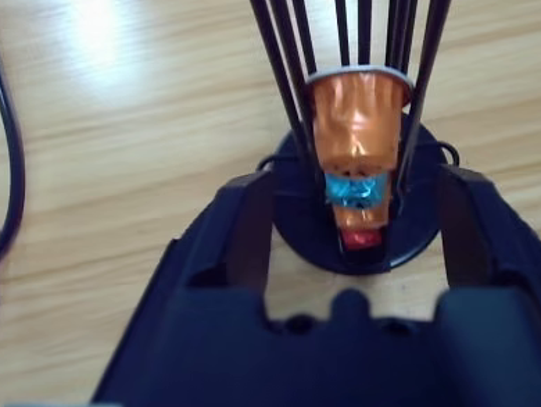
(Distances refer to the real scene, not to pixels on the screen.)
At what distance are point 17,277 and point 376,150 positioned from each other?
0.796 ft

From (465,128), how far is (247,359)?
0.238 meters

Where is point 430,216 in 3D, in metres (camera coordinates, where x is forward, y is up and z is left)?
(0.222, -0.007, -0.090)

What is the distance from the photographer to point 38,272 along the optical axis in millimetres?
269

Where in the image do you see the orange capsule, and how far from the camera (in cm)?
[357,127], 11.3 cm

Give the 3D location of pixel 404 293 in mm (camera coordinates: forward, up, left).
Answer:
(220, -50, -73)

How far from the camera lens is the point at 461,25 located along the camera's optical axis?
0.269 m

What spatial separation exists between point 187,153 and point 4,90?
141mm

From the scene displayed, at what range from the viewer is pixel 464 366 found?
0.047m

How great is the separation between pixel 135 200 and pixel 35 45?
0.154 meters

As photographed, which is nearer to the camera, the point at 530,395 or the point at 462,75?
the point at 530,395

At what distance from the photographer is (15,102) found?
12.40 inches

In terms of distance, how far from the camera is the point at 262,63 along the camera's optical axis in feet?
0.948

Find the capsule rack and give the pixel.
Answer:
[296,204]

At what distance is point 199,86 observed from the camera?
292 millimetres

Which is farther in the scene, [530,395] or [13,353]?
[13,353]

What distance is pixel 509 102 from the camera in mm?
244

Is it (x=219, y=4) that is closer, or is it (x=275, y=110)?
(x=275, y=110)

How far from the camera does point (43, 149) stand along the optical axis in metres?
0.298
